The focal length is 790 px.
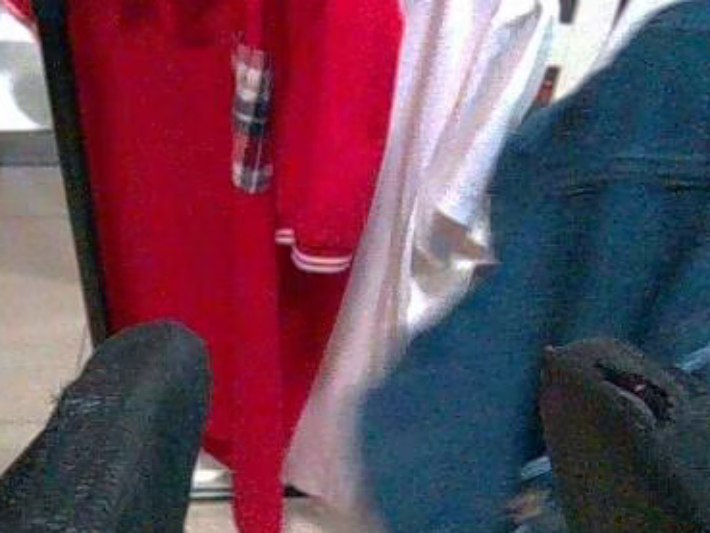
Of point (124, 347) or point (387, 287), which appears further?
point (387, 287)

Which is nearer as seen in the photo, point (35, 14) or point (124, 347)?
point (124, 347)

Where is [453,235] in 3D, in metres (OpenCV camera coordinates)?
(0.069, -0.022, 0.568)

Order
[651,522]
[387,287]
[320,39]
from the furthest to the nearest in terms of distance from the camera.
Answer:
[387,287] → [320,39] → [651,522]

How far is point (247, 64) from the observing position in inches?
19.32

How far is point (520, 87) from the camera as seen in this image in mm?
495

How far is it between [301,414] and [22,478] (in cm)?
76.2

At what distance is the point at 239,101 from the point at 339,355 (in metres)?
0.303

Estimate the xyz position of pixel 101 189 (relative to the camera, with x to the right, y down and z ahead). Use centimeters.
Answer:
(-21.9, -6.6, 66.6)

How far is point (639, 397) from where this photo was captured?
0.267ft

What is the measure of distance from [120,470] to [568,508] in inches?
2.13

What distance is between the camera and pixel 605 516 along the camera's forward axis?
0.271 ft

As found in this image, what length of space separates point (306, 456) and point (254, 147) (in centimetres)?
44.3

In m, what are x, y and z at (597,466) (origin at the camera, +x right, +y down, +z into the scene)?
(0.026, 0.022, 0.085)

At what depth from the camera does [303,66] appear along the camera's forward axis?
475 mm

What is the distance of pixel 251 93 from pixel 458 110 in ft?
0.462

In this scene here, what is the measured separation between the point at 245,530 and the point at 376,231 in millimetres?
384

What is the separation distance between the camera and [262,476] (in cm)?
73.1

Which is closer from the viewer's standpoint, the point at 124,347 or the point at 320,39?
the point at 124,347

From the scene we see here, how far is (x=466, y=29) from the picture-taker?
0.525 meters

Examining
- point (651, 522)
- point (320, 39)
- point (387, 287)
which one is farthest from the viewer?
point (387, 287)

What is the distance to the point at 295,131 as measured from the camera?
49.5 cm

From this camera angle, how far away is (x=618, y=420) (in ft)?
0.260
